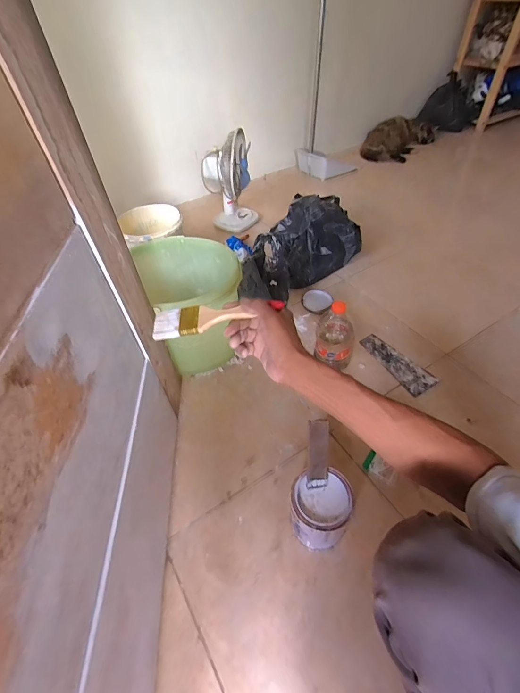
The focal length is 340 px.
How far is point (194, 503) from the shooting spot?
0.681 metres

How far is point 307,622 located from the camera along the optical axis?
1.818 feet

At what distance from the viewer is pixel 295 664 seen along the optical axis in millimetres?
522

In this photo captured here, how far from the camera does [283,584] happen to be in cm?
58.8

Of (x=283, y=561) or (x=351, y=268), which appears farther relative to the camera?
(x=351, y=268)

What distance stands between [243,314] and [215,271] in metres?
0.504

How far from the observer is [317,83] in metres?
1.567

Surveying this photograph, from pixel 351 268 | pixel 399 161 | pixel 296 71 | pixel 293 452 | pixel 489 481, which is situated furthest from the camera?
pixel 399 161

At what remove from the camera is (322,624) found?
1.808ft

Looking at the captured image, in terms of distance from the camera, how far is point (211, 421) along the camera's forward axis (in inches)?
31.42

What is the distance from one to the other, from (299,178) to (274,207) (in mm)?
212

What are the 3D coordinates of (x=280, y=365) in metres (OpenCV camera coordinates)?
(0.026, 0.024, 0.430)

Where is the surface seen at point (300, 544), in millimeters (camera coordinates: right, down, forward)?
(74, 363, 627)

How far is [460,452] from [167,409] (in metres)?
0.552

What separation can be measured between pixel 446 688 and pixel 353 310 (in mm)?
857

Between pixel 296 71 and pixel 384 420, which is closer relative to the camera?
pixel 384 420

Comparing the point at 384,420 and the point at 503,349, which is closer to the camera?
the point at 384,420

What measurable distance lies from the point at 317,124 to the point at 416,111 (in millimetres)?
975

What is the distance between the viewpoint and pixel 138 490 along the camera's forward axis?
20.71 inches

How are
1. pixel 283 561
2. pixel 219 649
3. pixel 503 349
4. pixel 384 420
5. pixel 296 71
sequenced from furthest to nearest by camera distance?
pixel 296 71 > pixel 503 349 > pixel 283 561 > pixel 219 649 > pixel 384 420

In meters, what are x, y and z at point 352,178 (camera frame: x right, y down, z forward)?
(0.450, -0.819, 1.668)

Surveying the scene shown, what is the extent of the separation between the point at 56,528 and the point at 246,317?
0.308 metres

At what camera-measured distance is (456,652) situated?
218 mm
